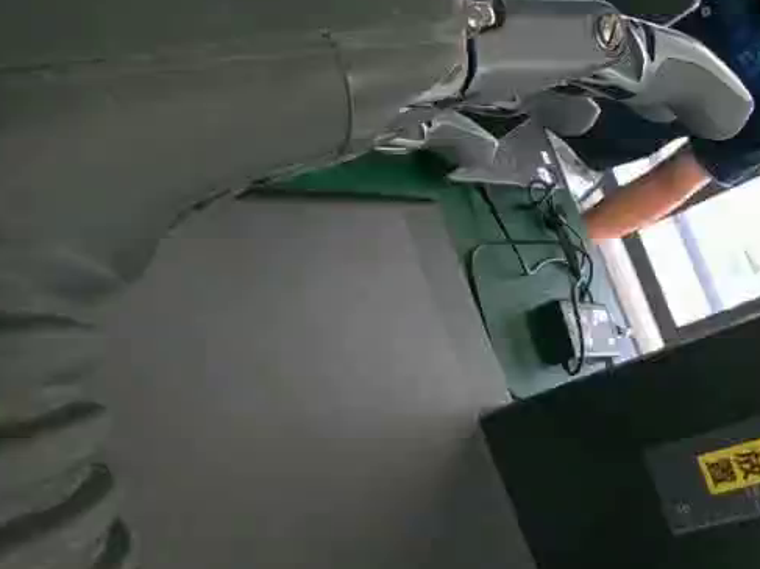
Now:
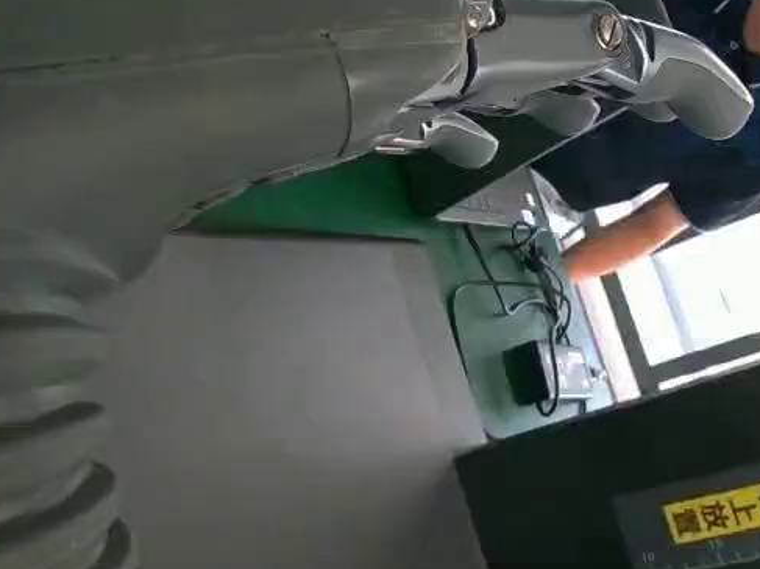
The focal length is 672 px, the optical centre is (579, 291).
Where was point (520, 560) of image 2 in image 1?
[553, 518]
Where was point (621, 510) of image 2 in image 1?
[654, 463]
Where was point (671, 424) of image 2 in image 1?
[702, 372]
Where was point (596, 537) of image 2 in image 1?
[629, 491]
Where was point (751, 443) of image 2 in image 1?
out of view
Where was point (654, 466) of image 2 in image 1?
[686, 417]
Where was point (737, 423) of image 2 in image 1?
out of view
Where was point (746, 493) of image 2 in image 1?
out of view
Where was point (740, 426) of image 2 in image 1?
out of view
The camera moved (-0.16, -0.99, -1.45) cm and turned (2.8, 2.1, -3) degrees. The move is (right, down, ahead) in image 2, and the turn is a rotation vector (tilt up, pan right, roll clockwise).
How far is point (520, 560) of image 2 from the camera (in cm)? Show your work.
In image 1: (553, 518)
Lens distortion: small
With the camera's turn undone = (553, 518) rotated by (-2.8, -2.1, 3) degrees = (515, 553)
Parallax in y = 553 - 560 = -7 px, too small to triangulate
Depth by eye ≈ 38.2 cm
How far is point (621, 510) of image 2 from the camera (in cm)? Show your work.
In image 1: (654, 463)
Lens distortion: small
With the camera's turn undone = (654, 463) rotated by (-2.8, -2.1, 3) degrees = (620, 501)
Parallax in y = 501 - 510 = -9 px, too small to triangulate
Depth by eye ≈ 36.1 cm
